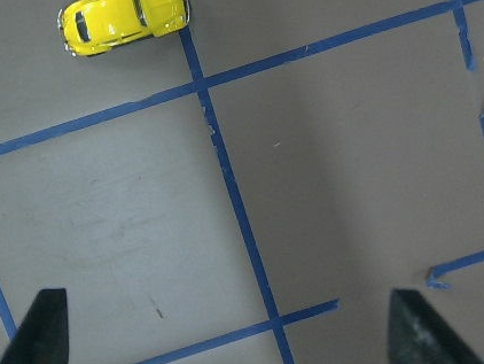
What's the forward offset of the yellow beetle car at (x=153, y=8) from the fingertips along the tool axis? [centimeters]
around 29.8cm
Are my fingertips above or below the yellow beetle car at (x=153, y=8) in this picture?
below
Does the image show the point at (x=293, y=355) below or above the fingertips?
below
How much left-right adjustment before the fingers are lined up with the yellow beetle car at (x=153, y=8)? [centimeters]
4.0cm to the left
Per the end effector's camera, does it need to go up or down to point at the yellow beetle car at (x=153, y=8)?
up
